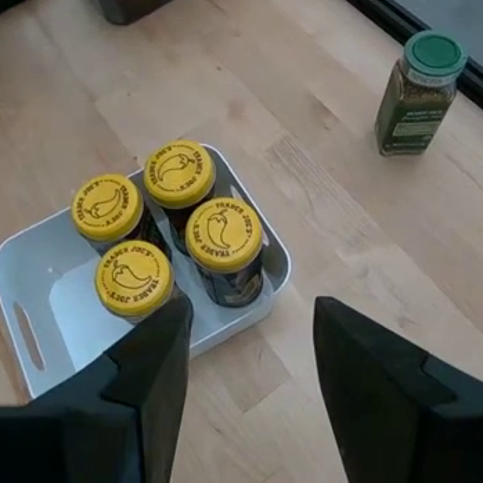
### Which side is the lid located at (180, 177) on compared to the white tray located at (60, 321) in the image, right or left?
right

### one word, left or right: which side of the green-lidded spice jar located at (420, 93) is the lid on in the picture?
left

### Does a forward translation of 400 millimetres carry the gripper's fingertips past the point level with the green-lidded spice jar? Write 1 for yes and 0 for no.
1

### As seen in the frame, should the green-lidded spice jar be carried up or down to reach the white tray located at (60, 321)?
down

